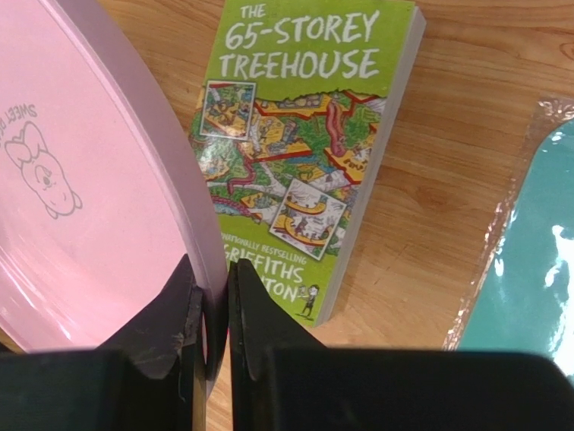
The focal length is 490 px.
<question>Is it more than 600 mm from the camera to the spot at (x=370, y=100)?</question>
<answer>no</answer>
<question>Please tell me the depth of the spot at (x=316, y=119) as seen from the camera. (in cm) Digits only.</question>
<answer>30.4</answer>
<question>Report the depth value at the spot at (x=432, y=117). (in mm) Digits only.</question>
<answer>304</answer>
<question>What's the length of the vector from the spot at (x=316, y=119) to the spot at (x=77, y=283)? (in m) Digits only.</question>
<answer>0.174</answer>
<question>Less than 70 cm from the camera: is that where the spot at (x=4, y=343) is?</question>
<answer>yes</answer>
